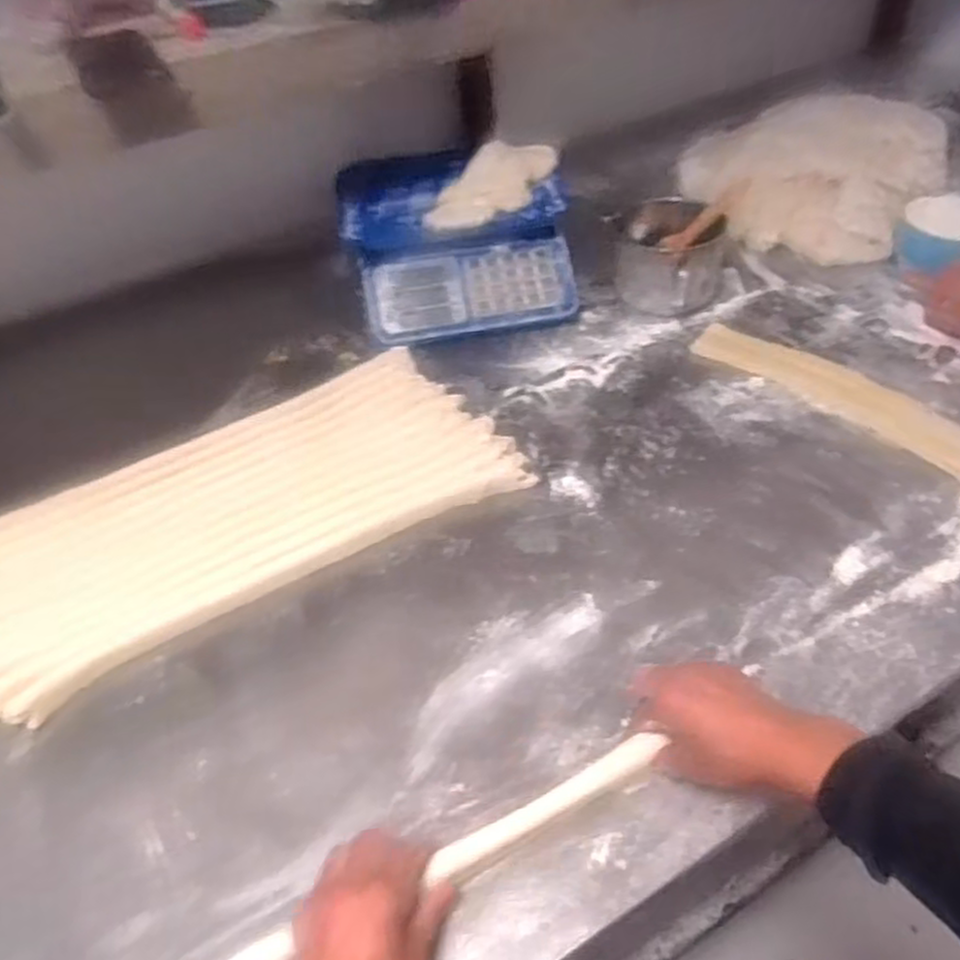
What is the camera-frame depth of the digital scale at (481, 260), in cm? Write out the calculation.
Edges: (344, 248), (569, 250)
Physical span across the view: about 30.3 cm
Span in pixels = sqrt((569 - 344)^2 + (250 - 248)^2) = 225 px
Focal length: about 770 px
Depth = focal length * physical span / span in pixels = 770 * 30.3 / 225 = 103.7 cm
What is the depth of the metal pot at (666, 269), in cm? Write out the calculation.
Edges: (668, 197), (668, 317)
Physical span across the view: about 15.3 cm
Span in pixels = 317 - 197 = 120 px
Depth = focal length * physical span / span in pixels = 770 * 15.3 / 120 = 98.2 cm
